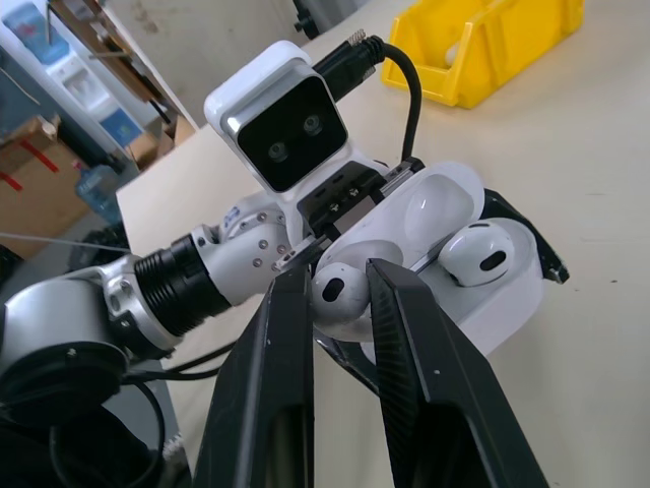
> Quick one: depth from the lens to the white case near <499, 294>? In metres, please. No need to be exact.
Roughly 0.11 metres from the viewpoint.
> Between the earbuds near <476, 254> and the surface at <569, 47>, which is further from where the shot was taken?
The surface at <569, 47> is further.
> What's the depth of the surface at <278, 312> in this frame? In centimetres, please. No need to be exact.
7 centimetres.
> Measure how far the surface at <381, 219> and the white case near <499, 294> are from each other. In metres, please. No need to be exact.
approx 0.04 metres
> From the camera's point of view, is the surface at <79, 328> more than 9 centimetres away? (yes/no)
yes
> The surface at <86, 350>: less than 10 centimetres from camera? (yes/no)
no
